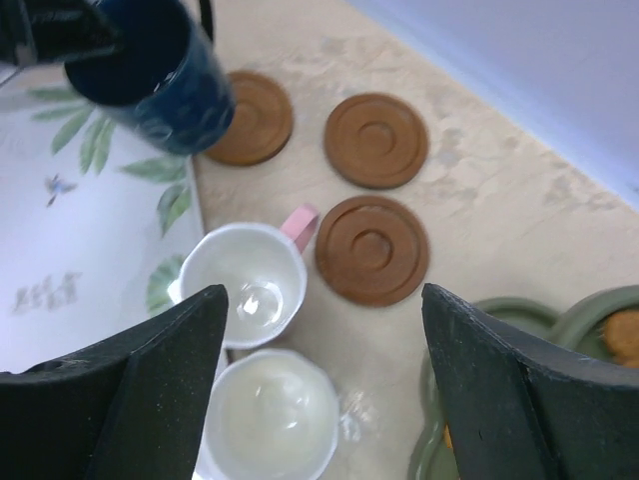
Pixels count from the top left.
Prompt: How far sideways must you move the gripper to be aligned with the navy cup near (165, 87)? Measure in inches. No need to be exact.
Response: 4 inches to the left

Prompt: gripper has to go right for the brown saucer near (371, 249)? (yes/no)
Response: yes

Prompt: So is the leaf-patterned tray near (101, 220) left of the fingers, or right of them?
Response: left

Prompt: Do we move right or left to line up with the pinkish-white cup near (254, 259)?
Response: left

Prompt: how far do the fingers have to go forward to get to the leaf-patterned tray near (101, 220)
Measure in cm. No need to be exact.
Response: 17 centimeters

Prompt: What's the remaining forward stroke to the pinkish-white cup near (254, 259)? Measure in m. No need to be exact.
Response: 0.09 meters

